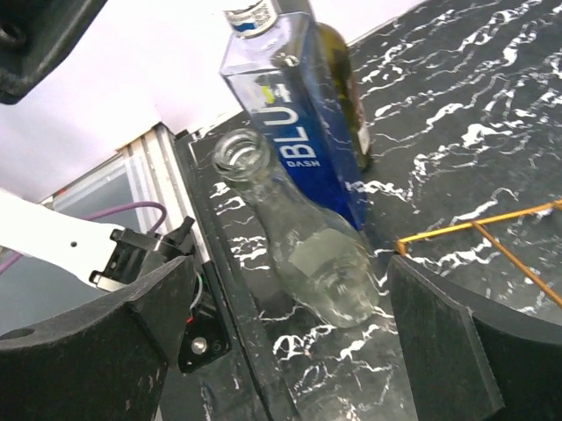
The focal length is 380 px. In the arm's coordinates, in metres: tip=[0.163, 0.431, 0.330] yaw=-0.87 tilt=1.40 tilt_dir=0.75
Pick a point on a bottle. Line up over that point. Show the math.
Bottle: pixel (317, 253)
Where the gripper would land: (371, 366)
Gap right in the picture ≈ -0.013 m
Gap up in the picture ≈ 0.058 m
Picture right, in the arm's axes = (cos(yaw), sin(yaw)) = (cos(-0.87), sin(-0.87)) = (0.645, -0.764)
Picture up, in the arm's axes = (-sin(yaw), cos(yaw)) = (0.764, 0.645)
Move = gap right × picture right + gap up × picture up = -0.013 × (0.645, -0.764) + 0.058 × (0.764, 0.645) = (0.036, 0.047) m
Target = tip + move = (0.163, 0.431) + (0.036, 0.047) = (0.199, 0.478) m
Distance to move = √(0.036² + 0.047²) = 0.059 m
Lined up before moving (within 0.02 m)? 0.059 ≥ 0.02, so no
